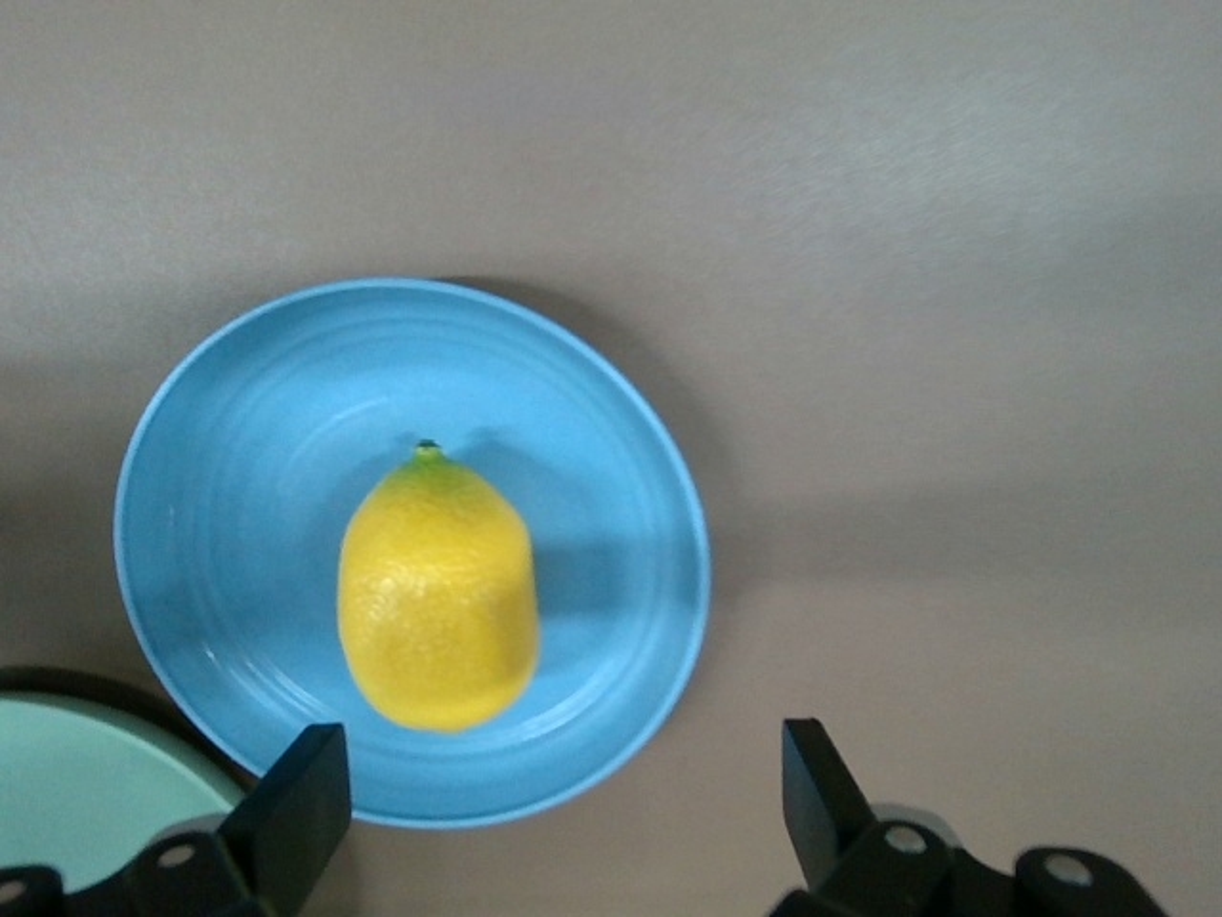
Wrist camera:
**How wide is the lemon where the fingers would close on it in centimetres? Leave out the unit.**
5.6

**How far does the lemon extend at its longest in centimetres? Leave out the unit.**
8.7

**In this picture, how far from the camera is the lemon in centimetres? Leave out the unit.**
20.5

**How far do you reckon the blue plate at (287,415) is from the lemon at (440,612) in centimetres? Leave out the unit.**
9.1

